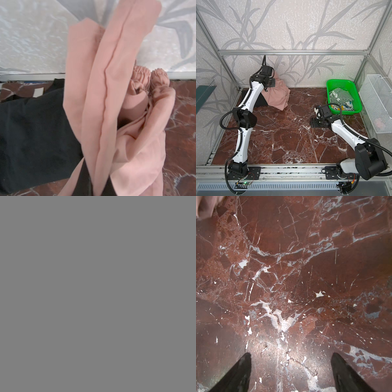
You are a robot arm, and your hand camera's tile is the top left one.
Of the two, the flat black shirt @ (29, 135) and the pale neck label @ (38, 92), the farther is the pale neck label.
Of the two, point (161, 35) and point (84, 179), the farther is point (161, 35).
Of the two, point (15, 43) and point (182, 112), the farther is point (182, 112).
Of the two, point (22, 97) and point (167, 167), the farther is point (22, 97).
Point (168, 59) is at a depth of 0.285 m.
